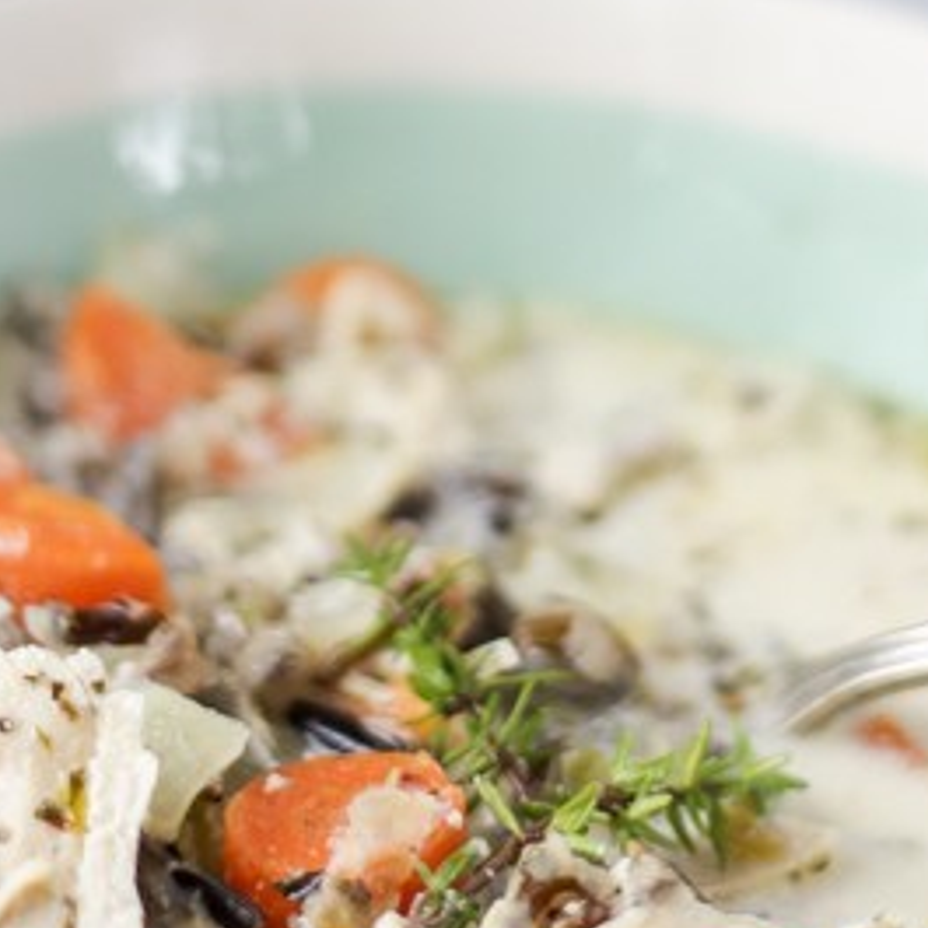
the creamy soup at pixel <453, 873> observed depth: 39cm
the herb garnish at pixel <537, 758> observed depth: 41cm
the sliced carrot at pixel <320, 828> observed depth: 40cm
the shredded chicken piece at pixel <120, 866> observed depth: 39cm
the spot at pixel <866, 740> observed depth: 42cm
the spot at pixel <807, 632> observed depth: 43cm
